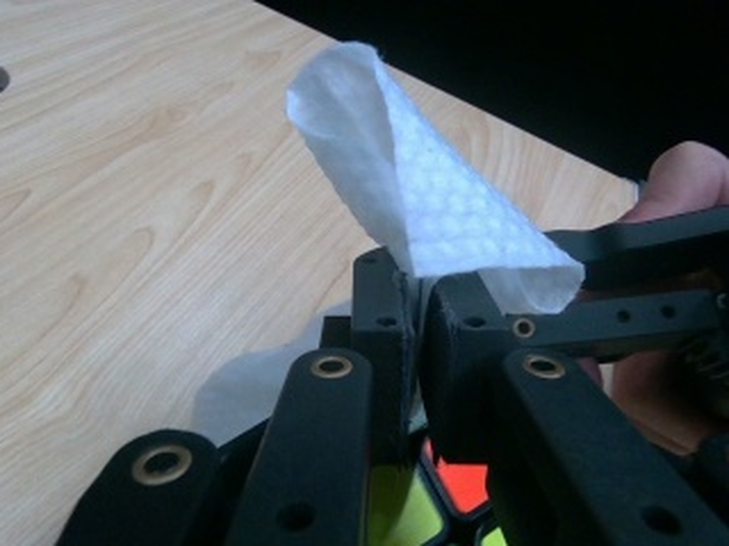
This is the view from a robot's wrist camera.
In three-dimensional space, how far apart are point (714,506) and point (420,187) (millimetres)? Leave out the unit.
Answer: 67
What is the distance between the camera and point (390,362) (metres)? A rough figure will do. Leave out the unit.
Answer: 0.08
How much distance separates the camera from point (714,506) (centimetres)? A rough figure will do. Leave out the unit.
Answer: 5
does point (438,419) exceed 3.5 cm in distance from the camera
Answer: yep
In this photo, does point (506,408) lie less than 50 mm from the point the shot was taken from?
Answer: nope
